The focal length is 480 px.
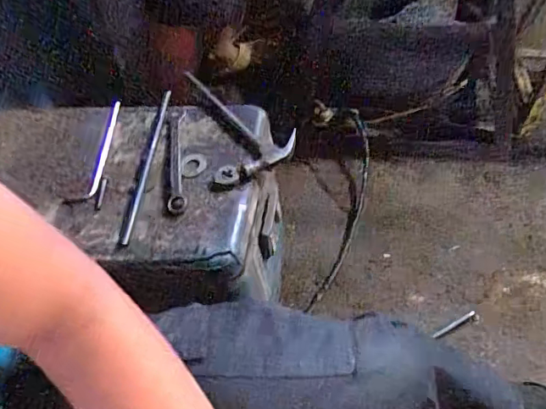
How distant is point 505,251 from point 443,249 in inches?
5.18

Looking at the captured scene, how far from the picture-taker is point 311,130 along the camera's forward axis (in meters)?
1.361

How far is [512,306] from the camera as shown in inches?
37.19

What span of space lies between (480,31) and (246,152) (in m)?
0.669

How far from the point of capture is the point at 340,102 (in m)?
1.266

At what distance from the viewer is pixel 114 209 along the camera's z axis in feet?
2.339

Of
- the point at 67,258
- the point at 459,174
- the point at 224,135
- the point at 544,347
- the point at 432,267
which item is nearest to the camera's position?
the point at 67,258

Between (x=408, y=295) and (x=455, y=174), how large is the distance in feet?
1.141

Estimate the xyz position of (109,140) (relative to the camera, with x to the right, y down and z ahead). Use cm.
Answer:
(-27.1, -10.8, 82.5)

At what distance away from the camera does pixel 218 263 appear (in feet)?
2.070

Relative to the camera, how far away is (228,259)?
0.629m

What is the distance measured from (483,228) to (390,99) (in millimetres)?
407

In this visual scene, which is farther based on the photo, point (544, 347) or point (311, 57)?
point (311, 57)

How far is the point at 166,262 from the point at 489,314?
2.140 feet

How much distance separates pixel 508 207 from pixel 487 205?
0.045m

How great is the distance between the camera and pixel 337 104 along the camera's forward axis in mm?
1271

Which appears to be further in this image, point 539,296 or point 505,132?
point 505,132

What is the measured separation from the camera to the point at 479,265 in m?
0.994

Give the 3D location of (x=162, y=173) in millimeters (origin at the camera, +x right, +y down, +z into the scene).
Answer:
(-170, -49, 759)

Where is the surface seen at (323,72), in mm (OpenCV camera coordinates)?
(127, -332, 1197)

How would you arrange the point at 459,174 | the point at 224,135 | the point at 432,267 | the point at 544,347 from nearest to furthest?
the point at 224,135 → the point at 544,347 → the point at 432,267 → the point at 459,174

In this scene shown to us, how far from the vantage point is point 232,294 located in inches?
25.66

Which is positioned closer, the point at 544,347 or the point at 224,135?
the point at 224,135
